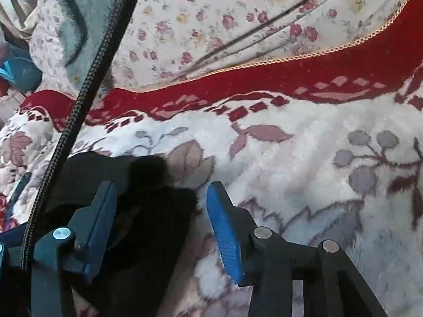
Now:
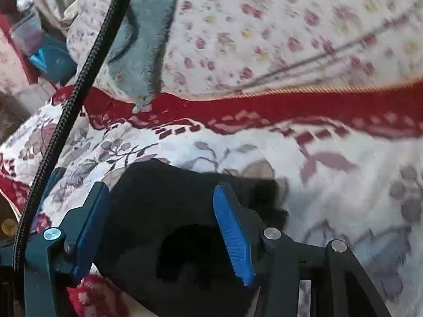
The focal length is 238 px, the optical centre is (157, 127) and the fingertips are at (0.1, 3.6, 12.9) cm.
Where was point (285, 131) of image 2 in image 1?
[219, 109]
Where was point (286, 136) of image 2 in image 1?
[220, 113]
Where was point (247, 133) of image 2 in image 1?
[182, 116]
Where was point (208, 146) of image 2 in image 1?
[146, 133]
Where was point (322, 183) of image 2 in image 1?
[249, 158]
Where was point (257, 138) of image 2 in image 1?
[190, 120]
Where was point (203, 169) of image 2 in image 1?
[139, 156]
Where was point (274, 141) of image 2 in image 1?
[206, 120]
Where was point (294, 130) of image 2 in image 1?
[229, 107]
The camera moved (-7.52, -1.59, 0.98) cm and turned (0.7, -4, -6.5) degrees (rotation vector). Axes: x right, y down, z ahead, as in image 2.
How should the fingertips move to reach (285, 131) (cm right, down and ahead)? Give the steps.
In image 1: (219, 109)
Lens distortion: too large to triangulate
Depth by eye ≈ 31.3 cm
Right of the camera ≈ 18.8 cm
Down from the camera ≈ 0.5 cm
From the fingertips = (right, down, depth) - fingertips = (18.8, 0.5, 31.3) - (0.1, 3.6, 12.9) = (18.7, -3.1, 18.4) cm
Between the fingers? no
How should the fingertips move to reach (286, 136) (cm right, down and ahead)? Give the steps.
In image 1: (220, 113)
Lens distortion: too large to triangulate
Depth by eye ≈ 30.0 cm
Right of the camera ≈ 18.3 cm
Down from the camera ≈ 1.2 cm
From the fingertips = (right, down, depth) - fingertips = (18.3, 1.2, 30.0) - (0.1, 3.6, 12.9) = (18.2, -2.4, 17.1) cm
Between the fingers? no
